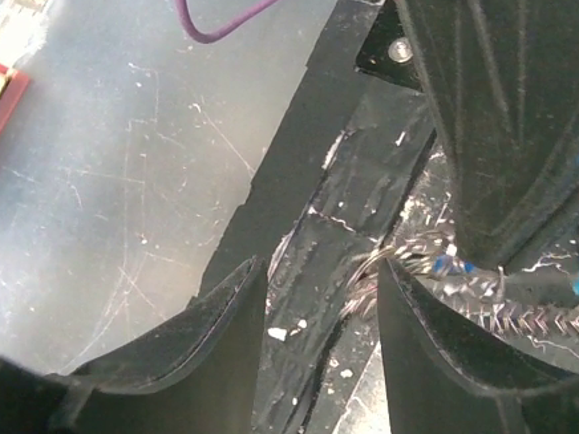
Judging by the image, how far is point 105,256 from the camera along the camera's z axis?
0.477 metres

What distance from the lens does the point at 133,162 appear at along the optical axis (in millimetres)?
489

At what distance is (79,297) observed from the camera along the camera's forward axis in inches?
18.91

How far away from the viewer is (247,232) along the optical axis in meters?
0.410

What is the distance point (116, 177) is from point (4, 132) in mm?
196

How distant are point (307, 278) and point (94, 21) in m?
0.389

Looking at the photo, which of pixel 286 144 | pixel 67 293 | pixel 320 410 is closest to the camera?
pixel 320 410

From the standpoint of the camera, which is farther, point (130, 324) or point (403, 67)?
point (130, 324)

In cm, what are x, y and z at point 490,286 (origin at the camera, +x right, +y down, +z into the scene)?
(12.5, 4.3, 31.7)

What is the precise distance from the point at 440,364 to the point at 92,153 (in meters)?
0.500

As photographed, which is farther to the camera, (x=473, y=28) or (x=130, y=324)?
(x=130, y=324)

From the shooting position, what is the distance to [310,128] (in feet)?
1.334

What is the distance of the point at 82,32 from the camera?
0.576 metres

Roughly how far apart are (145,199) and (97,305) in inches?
3.98

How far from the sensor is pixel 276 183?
1.340 feet

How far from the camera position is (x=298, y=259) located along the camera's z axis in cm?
38.8

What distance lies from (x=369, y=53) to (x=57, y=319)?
0.360m

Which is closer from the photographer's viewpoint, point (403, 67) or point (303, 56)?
point (403, 67)

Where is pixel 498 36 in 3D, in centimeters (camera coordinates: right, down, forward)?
(4.2, -3.6, 10.1)

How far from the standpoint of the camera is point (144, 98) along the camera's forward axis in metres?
0.503

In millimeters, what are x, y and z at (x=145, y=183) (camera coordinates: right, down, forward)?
(-128, -30, 475)

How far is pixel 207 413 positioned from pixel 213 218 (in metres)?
0.357

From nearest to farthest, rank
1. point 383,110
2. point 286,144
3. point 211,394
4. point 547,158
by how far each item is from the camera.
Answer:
1. point 211,394
2. point 547,158
3. point 383,110
4. point 286,144
